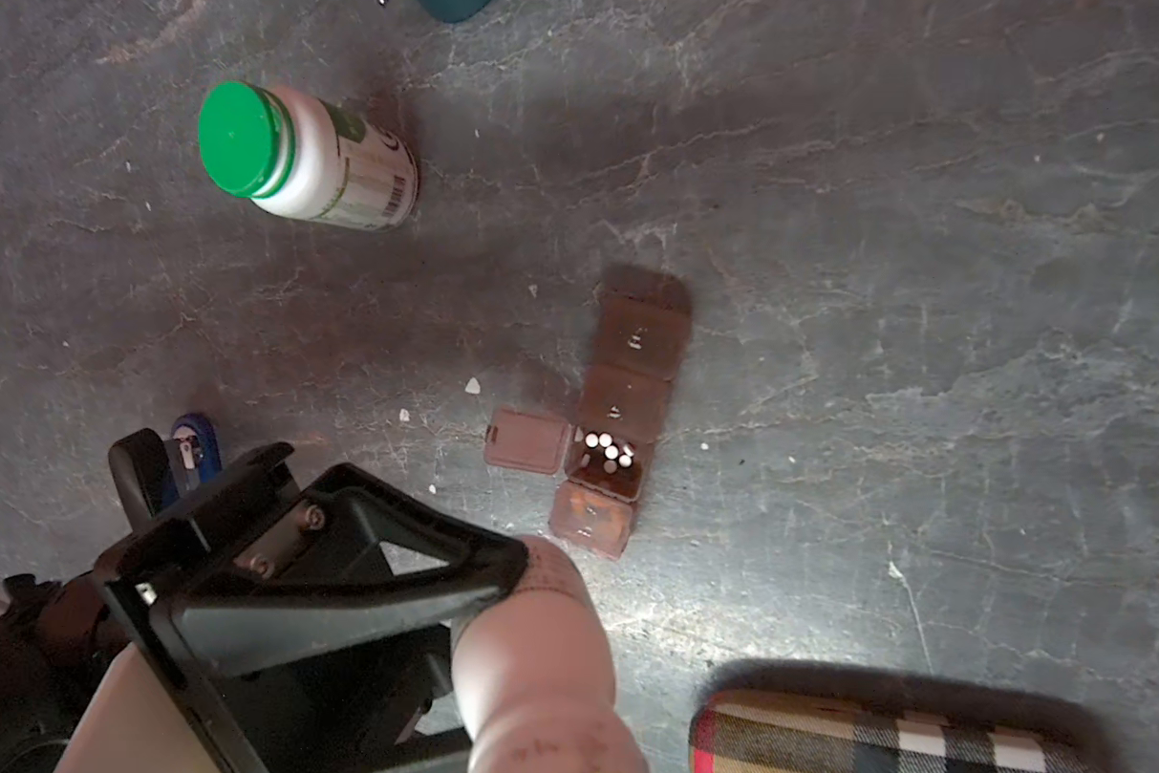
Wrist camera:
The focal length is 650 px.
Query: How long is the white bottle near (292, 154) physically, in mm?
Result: 107 mm
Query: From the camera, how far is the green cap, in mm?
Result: 259 mm
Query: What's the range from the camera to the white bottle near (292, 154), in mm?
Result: 268 mm
